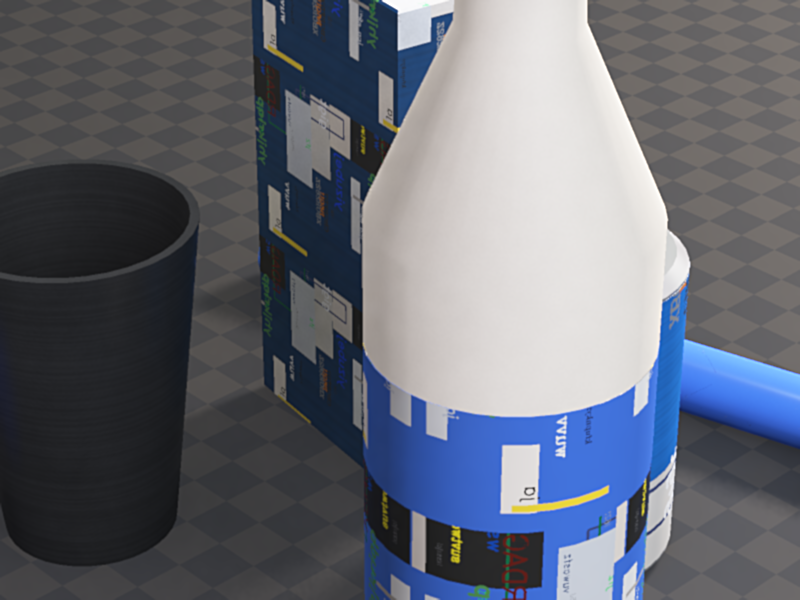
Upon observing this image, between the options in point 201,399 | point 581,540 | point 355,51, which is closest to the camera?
point 581,540

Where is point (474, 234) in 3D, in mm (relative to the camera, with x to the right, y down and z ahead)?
(18, -15, 548)

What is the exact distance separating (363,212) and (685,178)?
446 mm

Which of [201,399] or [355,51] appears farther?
[201,399]

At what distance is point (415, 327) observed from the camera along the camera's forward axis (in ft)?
1.849

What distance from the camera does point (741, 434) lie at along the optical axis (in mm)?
831

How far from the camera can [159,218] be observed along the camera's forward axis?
76.0cm

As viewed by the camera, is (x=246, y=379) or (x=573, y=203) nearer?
(x=573, y=203)

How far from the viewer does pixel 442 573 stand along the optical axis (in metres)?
0.594

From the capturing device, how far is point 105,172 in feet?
2.504

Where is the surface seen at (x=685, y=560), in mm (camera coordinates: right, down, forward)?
(94, 86, 766)

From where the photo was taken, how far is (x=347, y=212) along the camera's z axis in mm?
767

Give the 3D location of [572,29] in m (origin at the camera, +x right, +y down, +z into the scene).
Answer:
(0.040, -0.063, 0.544)

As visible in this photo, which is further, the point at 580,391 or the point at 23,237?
the point at 23,237

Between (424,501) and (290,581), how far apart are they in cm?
17.9

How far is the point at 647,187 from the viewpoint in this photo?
56.7 cm

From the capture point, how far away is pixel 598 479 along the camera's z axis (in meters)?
0.582

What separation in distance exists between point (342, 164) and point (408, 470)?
19.7 centimetres

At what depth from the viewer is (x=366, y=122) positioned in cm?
74.0

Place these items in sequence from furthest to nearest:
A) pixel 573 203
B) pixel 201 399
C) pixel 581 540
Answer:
pixel 201 399
pixel 581 540
pixel 573 203

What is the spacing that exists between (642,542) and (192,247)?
187mm

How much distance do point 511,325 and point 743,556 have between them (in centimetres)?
24.5

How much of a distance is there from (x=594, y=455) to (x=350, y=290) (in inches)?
8.55
